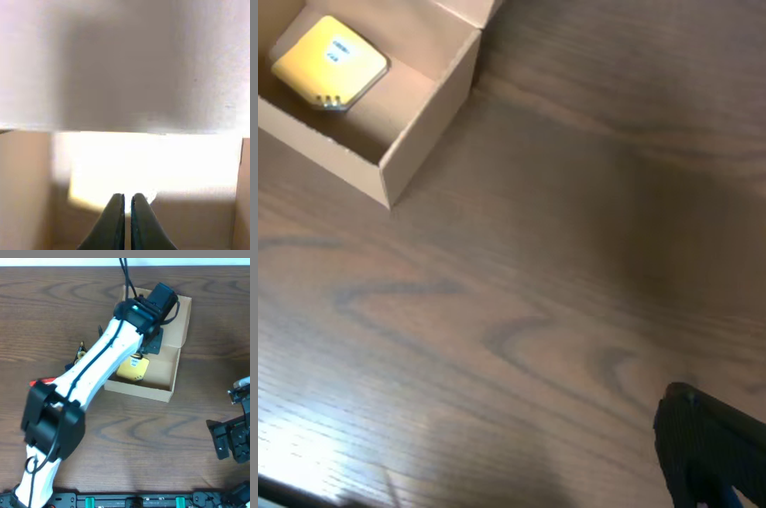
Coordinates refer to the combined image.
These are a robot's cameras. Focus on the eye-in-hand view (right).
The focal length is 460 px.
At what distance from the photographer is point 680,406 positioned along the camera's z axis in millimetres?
93

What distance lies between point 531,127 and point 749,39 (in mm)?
246

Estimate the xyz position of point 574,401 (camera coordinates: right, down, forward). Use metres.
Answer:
(0.051, 0.124, 0.402)

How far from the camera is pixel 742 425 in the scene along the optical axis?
8.1 cm

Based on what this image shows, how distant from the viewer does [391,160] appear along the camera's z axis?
12.47 inches

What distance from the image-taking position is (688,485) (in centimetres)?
8.9

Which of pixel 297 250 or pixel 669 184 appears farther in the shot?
pixel 669 184

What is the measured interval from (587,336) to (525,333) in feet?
0.178

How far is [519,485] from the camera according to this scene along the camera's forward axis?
0.380 m

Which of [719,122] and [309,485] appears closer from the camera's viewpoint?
[309,485]

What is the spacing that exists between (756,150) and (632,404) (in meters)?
0.269

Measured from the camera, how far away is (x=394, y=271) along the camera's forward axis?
1.281ft

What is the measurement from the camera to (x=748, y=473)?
74mm

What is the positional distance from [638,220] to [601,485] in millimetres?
230

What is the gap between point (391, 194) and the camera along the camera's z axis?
1.221 ft

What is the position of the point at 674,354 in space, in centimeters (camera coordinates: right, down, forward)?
(13.8, 8.7, 42.6)

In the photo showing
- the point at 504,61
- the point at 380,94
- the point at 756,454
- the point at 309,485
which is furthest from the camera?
the point at 504,61

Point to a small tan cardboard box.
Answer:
[287,129]
